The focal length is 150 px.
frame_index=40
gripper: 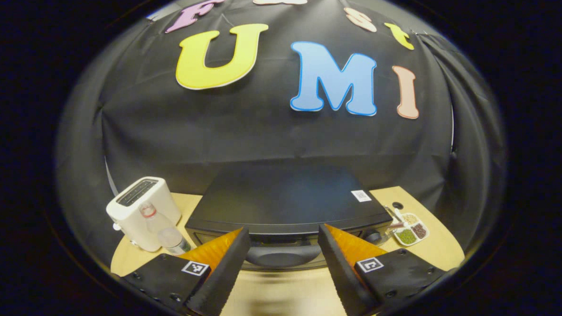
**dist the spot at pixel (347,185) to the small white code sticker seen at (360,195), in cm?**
4.9

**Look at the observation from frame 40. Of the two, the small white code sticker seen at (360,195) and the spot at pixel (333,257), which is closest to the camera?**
spot at pixel (333,257)

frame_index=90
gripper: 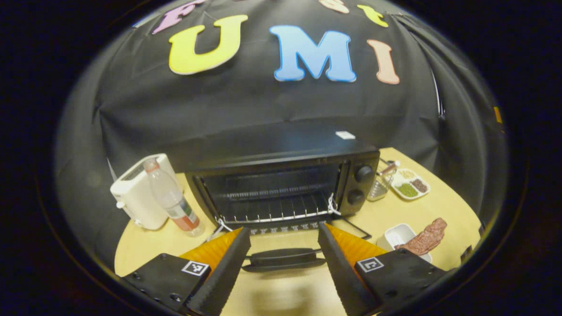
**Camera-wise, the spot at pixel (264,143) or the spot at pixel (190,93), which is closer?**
spot at pixel (264,143)

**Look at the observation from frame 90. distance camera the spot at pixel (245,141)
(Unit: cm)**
32.6

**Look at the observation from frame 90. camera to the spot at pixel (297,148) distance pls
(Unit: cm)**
26.0

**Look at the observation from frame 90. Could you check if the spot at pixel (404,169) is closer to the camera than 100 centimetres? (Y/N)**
Y

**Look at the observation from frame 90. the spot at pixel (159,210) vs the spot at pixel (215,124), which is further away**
spot at pixel (215,124)

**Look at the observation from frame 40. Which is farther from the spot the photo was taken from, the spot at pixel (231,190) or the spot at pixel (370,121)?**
spot at pixel (370,121)

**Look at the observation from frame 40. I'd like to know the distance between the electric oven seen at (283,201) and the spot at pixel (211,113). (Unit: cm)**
40.3

